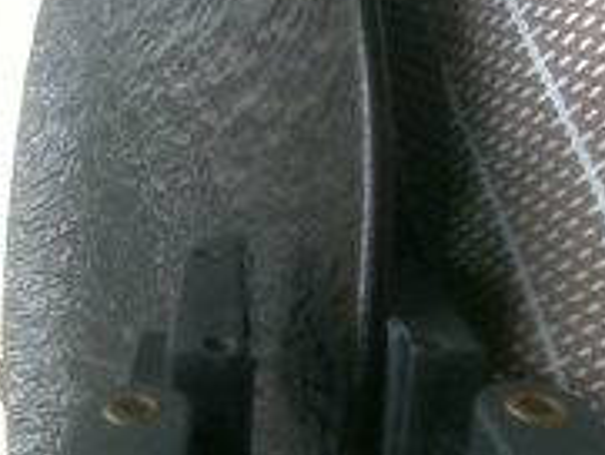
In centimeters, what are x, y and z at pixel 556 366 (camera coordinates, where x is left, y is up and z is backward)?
(-2.8, -1.6, -8.4)

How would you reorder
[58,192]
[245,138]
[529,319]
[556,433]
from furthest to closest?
1. [58,192]
2. [245,138]
3. [529,319]
4. [556,433]

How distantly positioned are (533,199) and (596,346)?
0.060ft

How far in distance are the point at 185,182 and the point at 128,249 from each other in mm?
36

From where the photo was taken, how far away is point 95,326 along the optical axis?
0.606ft

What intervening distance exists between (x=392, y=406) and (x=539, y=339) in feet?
0.077

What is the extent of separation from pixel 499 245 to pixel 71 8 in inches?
6.02

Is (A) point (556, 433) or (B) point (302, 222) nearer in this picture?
(A) point (556, 433)

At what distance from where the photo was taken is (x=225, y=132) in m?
0.124

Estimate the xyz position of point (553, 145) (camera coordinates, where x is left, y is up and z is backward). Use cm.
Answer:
(-2.8, 0.9, -8.6)

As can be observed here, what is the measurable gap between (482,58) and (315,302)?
0.125 ft

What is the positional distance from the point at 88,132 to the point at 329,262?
0.416ft

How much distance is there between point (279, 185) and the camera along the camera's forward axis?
0.332 ft

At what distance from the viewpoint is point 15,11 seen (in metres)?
0.372

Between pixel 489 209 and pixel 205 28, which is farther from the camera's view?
pixel 205 28

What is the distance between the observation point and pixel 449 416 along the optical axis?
71mm

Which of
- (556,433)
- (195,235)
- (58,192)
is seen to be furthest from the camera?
(58,192)

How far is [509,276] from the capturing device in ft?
0.296

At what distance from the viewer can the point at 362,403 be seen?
0.242 ft

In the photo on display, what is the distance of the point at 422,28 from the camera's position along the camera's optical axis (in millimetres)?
105

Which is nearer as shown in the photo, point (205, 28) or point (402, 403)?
point (402, 403)

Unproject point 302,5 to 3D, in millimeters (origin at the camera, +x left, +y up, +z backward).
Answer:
(0, 29, -95)

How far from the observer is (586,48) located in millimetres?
83
